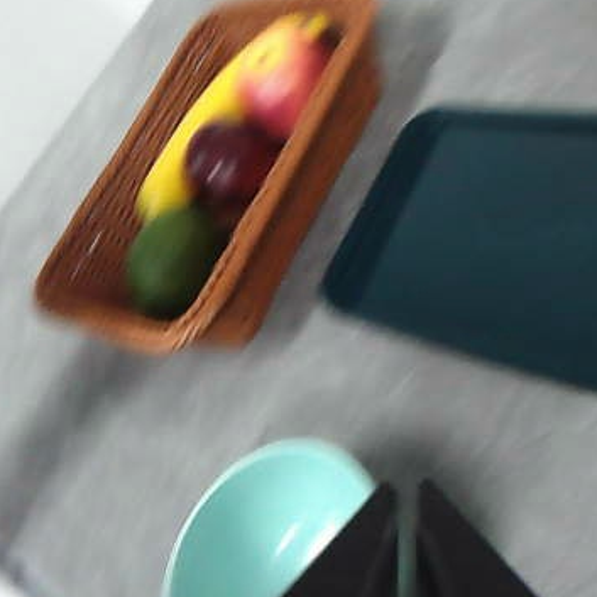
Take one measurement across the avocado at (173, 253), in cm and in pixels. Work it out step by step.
Actual span ≈ 7.5 cm
Edge pixels: (141, 309), (199, 210)
Span in pixels = √((199 − 141)² + (309 − 210)²) = 115 px
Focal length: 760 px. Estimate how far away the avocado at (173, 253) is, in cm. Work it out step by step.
Depth = focal length × actual span ÷ span in pixels = 760 × 7.5 ÷ 115 = 49.6 cm
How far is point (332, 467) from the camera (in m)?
0.36
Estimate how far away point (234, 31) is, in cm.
61.1
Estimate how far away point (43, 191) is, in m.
0.76
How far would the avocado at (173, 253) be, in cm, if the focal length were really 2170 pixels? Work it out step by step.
Depth = focal length × actual span ÷ span in pixels = 2170 × 7.5 ÷ 115 = 141.5 cm
